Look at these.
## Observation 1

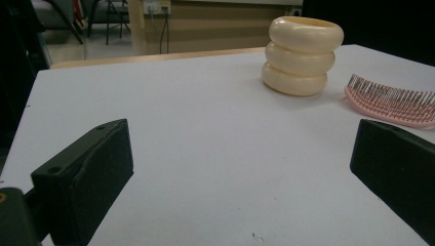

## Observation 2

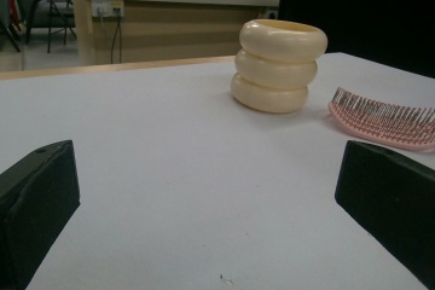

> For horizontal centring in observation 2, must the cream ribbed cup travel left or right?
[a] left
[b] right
a
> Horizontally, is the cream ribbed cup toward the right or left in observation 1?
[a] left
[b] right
b
